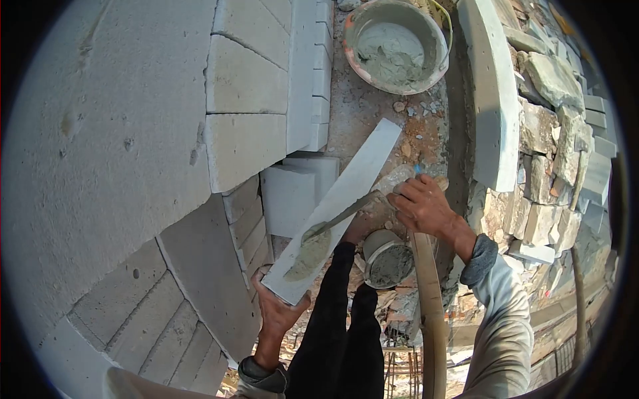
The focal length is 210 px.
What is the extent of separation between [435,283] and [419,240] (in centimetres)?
14.8

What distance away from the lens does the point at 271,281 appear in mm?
333

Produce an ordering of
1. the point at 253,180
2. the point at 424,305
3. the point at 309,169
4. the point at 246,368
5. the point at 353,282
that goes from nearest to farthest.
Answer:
1. the point at 246,368
2. the point at 424,305
3. the point at 253,180
4. the point at 309,169
5. the point at 353,282

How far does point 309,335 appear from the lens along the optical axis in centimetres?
54.4

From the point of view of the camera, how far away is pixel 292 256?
14.08 inches

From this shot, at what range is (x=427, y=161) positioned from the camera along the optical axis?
27.75 inches

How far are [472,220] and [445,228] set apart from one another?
37.8 cm

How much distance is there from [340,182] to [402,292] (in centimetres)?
85.1

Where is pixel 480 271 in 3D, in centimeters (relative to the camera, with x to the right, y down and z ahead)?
(27.6, 10.9, 23.9)

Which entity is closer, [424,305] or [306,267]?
[306,267]

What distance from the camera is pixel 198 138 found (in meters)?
0.140

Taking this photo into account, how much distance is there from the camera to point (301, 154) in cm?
76.1

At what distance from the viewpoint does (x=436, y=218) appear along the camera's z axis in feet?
0.999

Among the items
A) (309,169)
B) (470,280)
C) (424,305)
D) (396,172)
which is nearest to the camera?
(470,280)

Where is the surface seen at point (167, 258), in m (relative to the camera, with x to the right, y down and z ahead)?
(-0.229, 0.085, 0.256)

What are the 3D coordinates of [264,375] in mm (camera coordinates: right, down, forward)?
(-87, 310, 269)

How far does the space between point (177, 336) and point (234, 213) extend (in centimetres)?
30.7

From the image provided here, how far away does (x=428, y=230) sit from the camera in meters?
0.315

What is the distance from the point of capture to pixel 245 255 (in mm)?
533

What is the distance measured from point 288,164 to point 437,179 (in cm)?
50.7

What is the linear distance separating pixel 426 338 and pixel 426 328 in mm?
28

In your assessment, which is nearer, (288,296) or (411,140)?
(288,296)

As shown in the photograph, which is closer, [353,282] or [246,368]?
[246,368]
